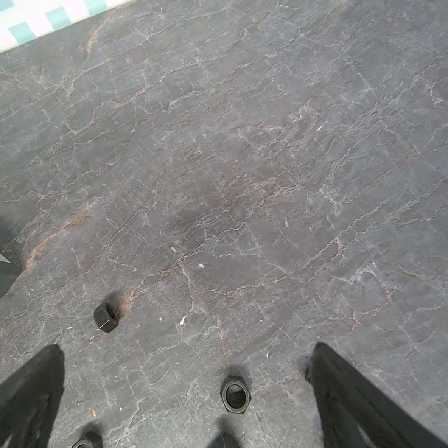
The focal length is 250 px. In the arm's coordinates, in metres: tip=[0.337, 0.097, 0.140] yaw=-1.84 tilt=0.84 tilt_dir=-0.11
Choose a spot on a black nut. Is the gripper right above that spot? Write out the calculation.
Black nut: pixel (235, 391)
Going straight down, the gripper lands at: (211, 338)
Offset right in the picture ≈ 0.017 m
Offset up in the picture ≈ -0.035 m
Picture right, in the arm's axes = (cos(yaw), sin(yaw)) = (cos(-1.84), sin(-1.84)) = (-0.266, -0.964)
Picture up, in the arm's axes = (-sin(yaw), cos(yaw)) = (0.964, -0.266)
Move = offset right × picture right + offset up × picture up = 0.017 × (-0.266, -0.964) + (-0.035) × (0.964, -0.266) = (-0.038, -0.007) m
Target = tip + move = (0.337, 0.097) + (-0.038, -0.007) = (0.299, 0.090) m
Distance to move = √((-0.038)² + (-0.007)²) = 0.039 m
Lined up (within 0.02 m)? 0.039 ≥ 0.02, so no
